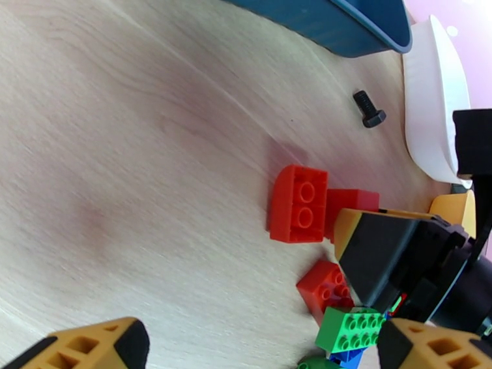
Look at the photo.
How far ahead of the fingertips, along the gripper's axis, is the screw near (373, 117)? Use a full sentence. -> Ignoring sideways offset, the screw near (373, 117) is ahead of the fingertips along the gripper's axis by 17.7 centimetres.
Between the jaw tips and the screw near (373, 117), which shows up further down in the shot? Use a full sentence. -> In the shot, the jaw tips appear further down.
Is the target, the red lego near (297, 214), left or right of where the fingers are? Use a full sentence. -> In this image, the red lego near (297, 214) sits on the gripper's right.
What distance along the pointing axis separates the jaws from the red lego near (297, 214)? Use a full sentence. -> Measured along the approach axis, the fingertips are short of the red lego near (297, 214) by 8.9 centimetres.
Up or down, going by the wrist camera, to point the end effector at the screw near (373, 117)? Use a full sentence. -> To line up on the screw near (373, 117), the camera view shows the gripper should go up.
